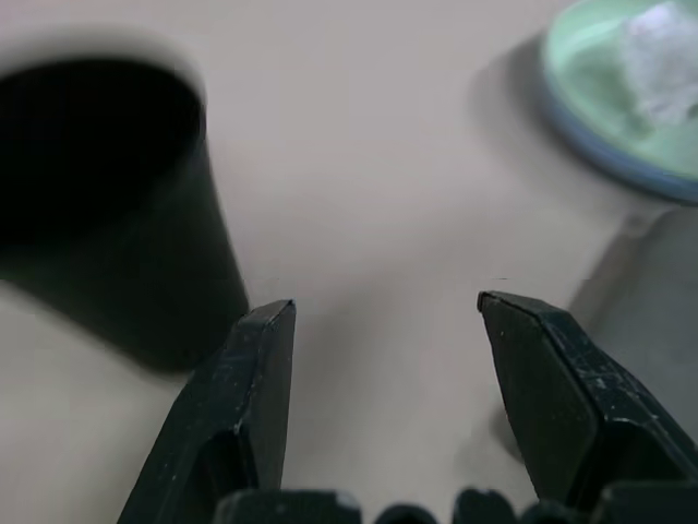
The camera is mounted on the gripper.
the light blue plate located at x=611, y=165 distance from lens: 259 millimeters
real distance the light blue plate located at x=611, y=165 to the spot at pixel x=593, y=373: 240 millimeters
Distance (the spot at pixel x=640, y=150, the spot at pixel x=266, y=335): 285 millimeters
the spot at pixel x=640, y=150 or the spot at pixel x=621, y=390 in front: The spot at pixel x=621, y=390
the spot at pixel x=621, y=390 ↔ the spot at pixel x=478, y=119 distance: 264 millimeters
